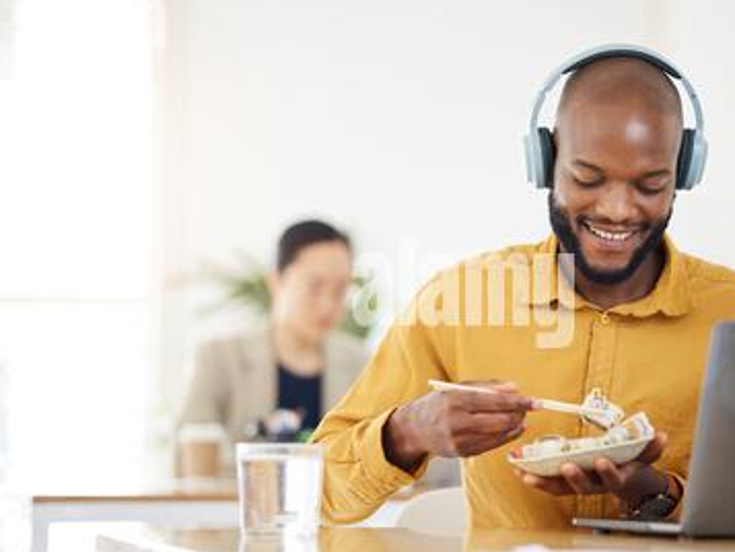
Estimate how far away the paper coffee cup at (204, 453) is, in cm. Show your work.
Opposite edges: (201, 423), (201, 477)
Real size ≈ 8.6 cm
Size in pixels = 477 − 423 = 54 px
Focal length ≈ 2400 px
Distance from the camera = focal length × real size / size in pixels = 2400 × 8.6 / 54 = 382.2 cm
